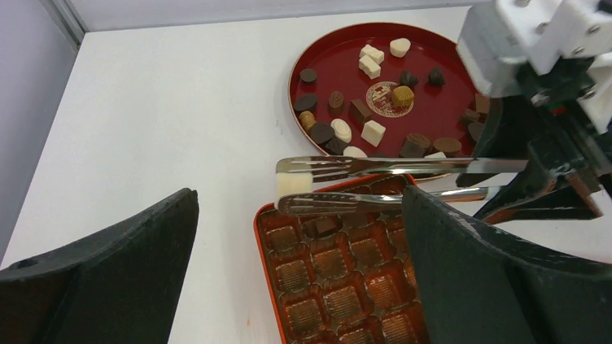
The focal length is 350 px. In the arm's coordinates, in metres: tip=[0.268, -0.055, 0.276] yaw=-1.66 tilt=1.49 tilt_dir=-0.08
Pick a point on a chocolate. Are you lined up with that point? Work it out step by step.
Chocolate: at (359, 110)
Where the gripper would land, going straight down: (305, 310)
Gap right in the picture ≈ 0.076 m
Gap up in the picture ≈ 0.251 m
Picture right, in the arm's axes = (cos(yaw), sin(yaw)) = (cos(-1.66), sin(-1.66)) = (-0.089, -0.996)
Picture up, in the arm's axes = (-sin(yaw), cos(yaw)) = (0.996, -0.089)
Move = gap right × picture right + gap up × picture up = 0.076 × (-0.089, -0.996) + 0.251 × (0.996, -0.089) = (0.243, -0.098) m
New position = tip + move = (0.268, -0.055) + (0.243, -0.098) = (0.511, -0.153) m
Length of the move = √(0.243² + (-0.098)²) = 0.262 m
Lined up (within 0.02 m)? 0.262 ≥ 0.02, so no
